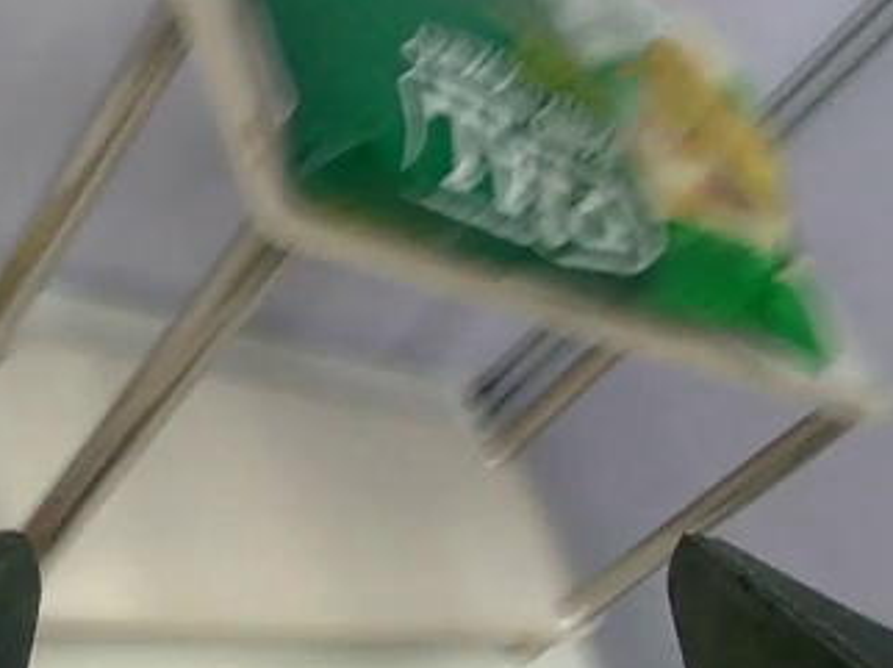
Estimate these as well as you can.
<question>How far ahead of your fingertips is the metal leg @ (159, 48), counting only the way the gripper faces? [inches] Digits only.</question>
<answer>14.9</answer>
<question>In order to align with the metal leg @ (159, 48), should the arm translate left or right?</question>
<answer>left</answer>
